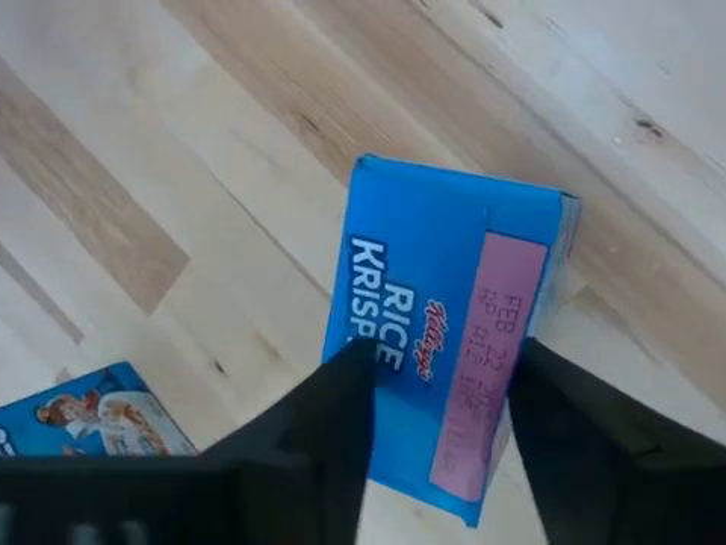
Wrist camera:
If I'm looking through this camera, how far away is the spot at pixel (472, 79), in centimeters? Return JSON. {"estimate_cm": 19.9}
